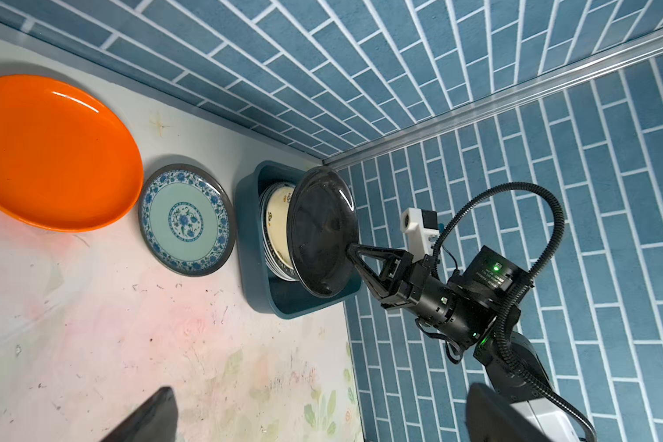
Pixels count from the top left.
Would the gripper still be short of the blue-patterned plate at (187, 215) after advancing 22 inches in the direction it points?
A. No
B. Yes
A
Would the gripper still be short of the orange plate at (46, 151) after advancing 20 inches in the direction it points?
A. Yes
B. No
B
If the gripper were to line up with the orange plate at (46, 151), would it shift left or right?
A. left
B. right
A
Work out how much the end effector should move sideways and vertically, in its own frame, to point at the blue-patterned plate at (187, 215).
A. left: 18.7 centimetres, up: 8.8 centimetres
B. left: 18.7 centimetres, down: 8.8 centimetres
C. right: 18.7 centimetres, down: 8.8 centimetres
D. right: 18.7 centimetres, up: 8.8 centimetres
B
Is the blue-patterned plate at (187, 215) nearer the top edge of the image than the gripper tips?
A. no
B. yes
B
